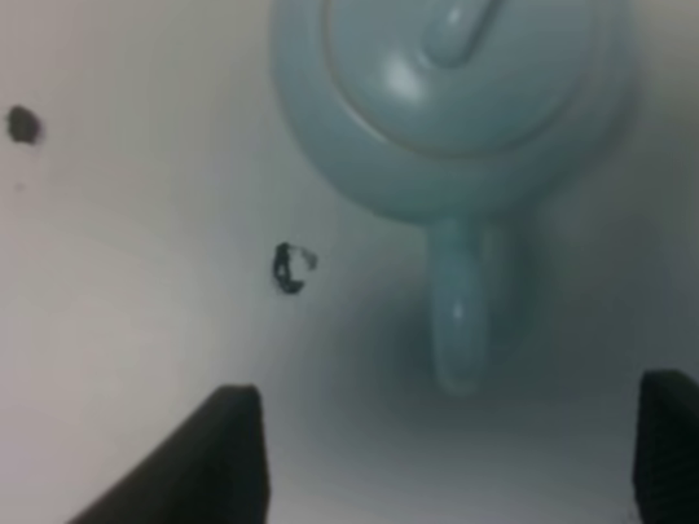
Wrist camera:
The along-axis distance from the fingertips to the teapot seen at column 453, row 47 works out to 33 millimeters.
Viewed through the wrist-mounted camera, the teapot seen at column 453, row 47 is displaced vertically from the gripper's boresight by 51 millimeters up.
